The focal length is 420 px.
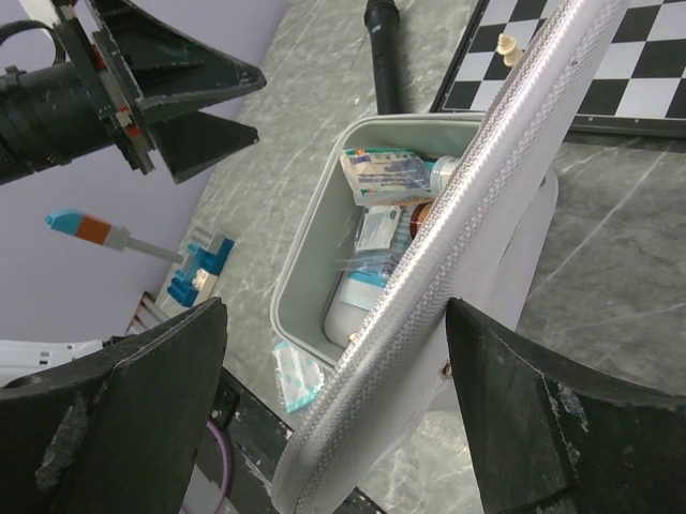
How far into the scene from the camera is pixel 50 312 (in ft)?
2.40

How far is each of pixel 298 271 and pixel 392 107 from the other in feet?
0.77

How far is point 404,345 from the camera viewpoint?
0.12m

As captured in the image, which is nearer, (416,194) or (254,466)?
(416,194)

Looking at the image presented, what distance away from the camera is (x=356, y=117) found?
597 millimetres

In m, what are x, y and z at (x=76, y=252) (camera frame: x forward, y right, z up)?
(0.735, -0.484, 0.005)

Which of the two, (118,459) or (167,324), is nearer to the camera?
(118,459)

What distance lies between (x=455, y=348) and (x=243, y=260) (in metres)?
0.57

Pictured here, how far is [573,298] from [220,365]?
308 millimetres

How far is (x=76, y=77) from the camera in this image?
10.18 inches

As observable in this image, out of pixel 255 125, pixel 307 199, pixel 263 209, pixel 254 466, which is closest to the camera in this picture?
pixel 254 466

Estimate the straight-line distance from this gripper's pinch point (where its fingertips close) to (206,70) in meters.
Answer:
0.19

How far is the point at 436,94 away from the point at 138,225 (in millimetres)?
605

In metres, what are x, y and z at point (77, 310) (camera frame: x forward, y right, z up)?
(0.760, -0.498, -0.101)

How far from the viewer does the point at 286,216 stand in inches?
24.75

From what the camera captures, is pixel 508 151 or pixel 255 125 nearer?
pixel 508 151

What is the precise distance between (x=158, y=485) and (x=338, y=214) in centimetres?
40.3

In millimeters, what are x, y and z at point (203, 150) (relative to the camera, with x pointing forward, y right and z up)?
(343, -121, 86)

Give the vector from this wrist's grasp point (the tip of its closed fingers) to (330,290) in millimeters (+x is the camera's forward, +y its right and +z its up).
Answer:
(355, -19, -24)

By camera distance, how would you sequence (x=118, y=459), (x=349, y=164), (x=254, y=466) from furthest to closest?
1. (x=254, y=466)
2. (x=349, y=164)
3. (x=118, y=459)

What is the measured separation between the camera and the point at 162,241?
835mm

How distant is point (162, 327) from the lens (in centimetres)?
11.1

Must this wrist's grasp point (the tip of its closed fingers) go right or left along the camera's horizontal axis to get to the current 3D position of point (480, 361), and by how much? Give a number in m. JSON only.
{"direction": "right", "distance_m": 0.039}

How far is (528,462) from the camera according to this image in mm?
79

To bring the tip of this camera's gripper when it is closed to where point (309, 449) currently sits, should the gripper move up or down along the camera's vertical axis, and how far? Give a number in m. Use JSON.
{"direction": "down", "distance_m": 0.035}

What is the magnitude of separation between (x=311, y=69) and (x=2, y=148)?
0.55m

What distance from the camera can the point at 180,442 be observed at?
0.11m
